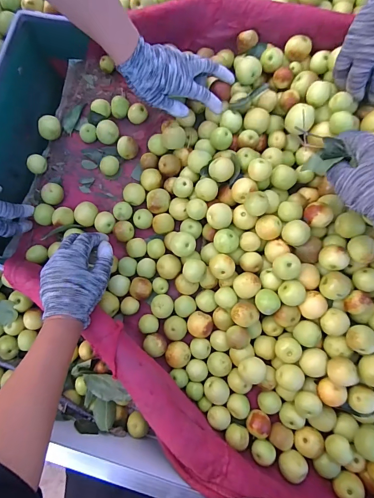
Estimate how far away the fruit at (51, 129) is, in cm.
54.1
